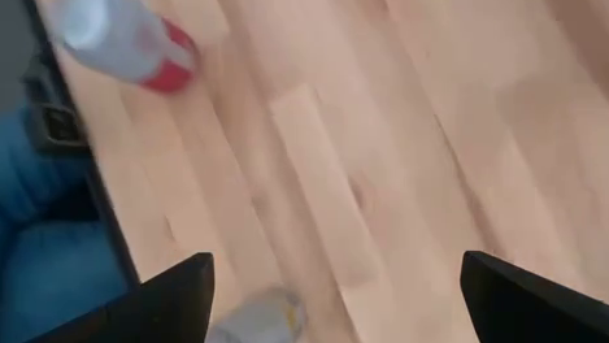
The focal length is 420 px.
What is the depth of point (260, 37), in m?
0.40
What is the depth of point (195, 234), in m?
0.42
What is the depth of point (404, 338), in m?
0.37
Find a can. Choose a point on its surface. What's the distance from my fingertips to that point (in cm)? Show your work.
Where the fingertips would meet: at (343, 266), depth ≈ 10.9 cm
Can: at (122, 40), depth ≈ 31.9 cm
Forward = object depth − fingertip depth = 31.9 − 10.9 = 21.0 cm
Right of the fingertips ≈ -14.8 cm
Down from the fingertips ≈ -13.7 cm
Total distance = √(forward² + right² + down²) = √(21.0² + (-14.8)² + (-13.7)²) = 29.1 cm
